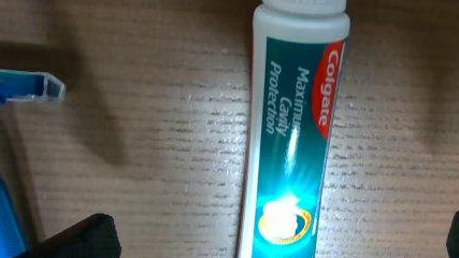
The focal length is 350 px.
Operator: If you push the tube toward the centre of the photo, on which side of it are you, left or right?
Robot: right
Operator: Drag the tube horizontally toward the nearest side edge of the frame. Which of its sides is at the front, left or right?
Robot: right
